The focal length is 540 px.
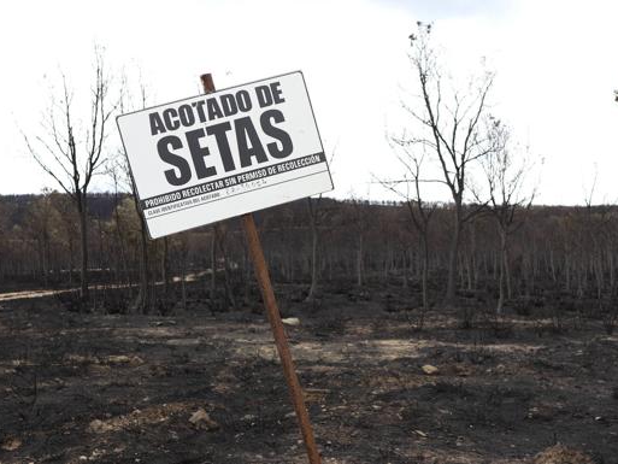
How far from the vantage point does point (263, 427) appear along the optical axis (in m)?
6.17

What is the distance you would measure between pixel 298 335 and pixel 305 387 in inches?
209

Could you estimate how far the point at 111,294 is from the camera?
2315cm

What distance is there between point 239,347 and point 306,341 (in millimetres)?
1684

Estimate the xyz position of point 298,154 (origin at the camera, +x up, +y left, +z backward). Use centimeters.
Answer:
(39, 5, -276)

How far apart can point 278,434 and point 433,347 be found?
564 cm

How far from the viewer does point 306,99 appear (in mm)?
2782

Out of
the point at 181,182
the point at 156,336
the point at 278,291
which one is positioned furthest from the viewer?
the point at 278,291

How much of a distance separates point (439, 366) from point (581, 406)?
7.95 feet

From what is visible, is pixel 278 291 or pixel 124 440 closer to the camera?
pixel 124 440

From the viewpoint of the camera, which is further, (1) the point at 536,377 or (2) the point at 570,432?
(1) the point at 536,377

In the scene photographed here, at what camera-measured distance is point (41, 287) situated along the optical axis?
3920cm

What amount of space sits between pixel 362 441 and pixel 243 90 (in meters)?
4.19

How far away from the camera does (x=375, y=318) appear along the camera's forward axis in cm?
1710

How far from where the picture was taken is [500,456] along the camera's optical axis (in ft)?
17.5

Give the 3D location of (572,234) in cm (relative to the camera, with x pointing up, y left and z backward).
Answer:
(-15, -1696, -3408)

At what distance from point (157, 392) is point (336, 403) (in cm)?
255

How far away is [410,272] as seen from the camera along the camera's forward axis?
50430mm

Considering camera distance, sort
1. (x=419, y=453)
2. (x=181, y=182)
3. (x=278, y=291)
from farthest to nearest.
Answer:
(x=278, y=291) → (x=419, y=453) → (x=181, y=182)

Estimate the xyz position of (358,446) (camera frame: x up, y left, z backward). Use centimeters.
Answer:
(-220, -51, -552)

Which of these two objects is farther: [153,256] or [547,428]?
[153,256]

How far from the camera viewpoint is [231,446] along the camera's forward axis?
5.61m

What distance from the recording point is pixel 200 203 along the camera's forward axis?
8.90 feet
